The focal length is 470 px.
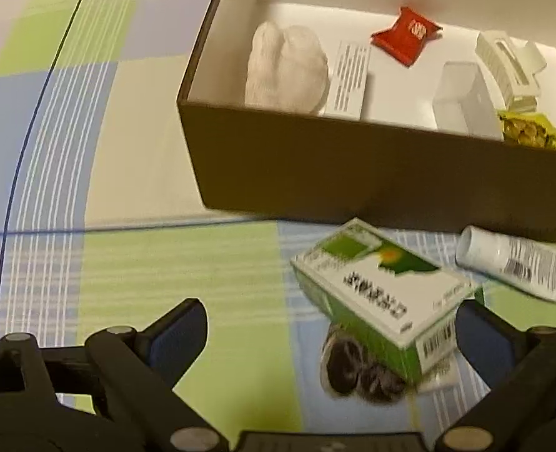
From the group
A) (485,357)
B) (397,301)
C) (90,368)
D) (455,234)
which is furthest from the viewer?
(455,234)

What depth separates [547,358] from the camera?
80 mm

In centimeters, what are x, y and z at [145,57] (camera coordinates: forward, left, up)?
(40.8, 12.8, 15.6)

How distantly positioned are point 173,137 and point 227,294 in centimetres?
13.9

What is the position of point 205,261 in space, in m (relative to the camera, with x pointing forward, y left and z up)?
(0.325, 0.051, -0.025)

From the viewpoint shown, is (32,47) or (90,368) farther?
(32,47)

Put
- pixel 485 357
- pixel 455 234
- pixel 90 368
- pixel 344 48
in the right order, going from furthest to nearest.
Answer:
pixel 344 48 > pixel 455 234 > pixel 485 357 > pixel 90 368

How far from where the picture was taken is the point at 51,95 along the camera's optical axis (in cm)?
38.6

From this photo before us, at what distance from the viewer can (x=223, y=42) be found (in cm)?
31.3

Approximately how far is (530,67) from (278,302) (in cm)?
31.2

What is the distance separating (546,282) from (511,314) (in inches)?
1.47

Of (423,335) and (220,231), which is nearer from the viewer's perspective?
(423,335)

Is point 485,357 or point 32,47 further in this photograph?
point 32,47

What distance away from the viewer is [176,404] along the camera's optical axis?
0.07 metres

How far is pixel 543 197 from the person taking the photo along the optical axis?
26.9cm

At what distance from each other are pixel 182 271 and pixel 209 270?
19 millimetres

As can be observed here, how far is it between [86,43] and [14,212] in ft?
0.62

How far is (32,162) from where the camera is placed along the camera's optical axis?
1.168 feet

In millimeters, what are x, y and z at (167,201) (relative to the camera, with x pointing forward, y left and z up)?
(344, 84, 18)

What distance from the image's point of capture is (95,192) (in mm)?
346

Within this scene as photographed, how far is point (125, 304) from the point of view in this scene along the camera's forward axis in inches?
12.18

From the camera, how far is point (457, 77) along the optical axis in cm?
33.9

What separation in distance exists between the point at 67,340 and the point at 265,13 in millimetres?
348
